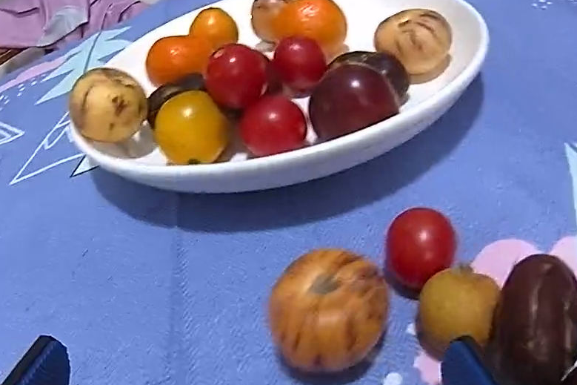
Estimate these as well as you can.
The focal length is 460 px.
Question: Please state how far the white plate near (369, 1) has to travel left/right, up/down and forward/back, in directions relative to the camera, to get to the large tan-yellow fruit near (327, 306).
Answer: Left by 0.067 m, down by 0.189 m, back by 0.185 m.

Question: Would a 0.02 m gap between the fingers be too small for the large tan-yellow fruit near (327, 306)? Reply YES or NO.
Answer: YES.

